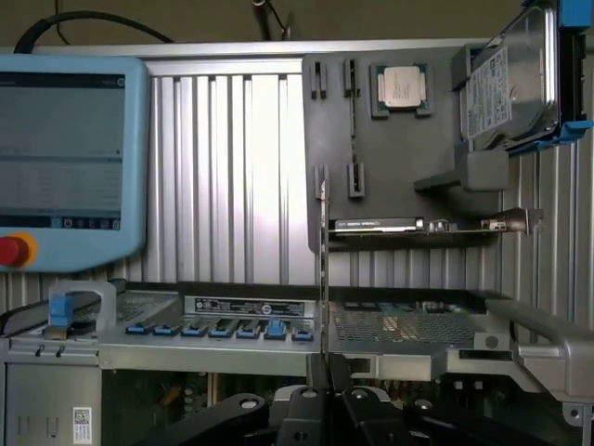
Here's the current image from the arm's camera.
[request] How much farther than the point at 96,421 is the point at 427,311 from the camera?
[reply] 4.3 inches
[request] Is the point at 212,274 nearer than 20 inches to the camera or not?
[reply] Yes
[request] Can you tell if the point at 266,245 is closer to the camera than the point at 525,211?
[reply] No
